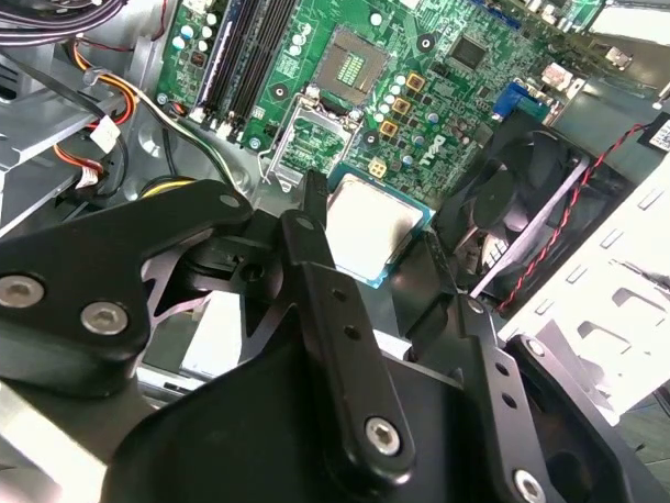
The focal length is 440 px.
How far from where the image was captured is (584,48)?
23.7cm

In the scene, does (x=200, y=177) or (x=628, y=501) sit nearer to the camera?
(x=628, y=501)

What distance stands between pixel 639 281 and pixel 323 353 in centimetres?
44.5

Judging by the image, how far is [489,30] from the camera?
288mm

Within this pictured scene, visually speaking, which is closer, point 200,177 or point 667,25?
point 667,25

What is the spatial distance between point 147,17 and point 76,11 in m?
0.068

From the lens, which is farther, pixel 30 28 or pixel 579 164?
pixel 30 28

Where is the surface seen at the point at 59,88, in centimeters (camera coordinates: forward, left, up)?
(24.4, 15.6, 9.3)

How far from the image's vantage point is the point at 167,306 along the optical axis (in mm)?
98

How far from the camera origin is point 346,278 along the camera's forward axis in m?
0.095

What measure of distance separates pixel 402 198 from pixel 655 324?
1.383 ft

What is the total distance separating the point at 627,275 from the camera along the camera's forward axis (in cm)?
40.6

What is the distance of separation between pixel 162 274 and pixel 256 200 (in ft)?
0.692

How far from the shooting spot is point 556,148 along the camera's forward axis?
218 mm

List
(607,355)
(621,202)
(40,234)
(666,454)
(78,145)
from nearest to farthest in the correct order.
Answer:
1. (40,234)
2. (621,202)
3. (78,145)
4. (607,355)
5. (666,454)

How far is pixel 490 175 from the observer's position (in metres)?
0.272

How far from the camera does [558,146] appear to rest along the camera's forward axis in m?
0.217

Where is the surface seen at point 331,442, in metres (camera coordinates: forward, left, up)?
(0.063, 0.001, -0.028)

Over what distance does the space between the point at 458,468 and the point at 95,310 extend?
6.4 cm

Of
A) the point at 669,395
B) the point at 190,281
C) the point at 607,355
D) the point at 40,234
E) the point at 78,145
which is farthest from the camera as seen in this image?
the point at 669,395

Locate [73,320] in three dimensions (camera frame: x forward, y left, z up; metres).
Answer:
(0.062, 0.038, -0.010)

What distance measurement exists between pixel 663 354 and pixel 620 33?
0.376 meters

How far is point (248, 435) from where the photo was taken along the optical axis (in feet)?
0.202
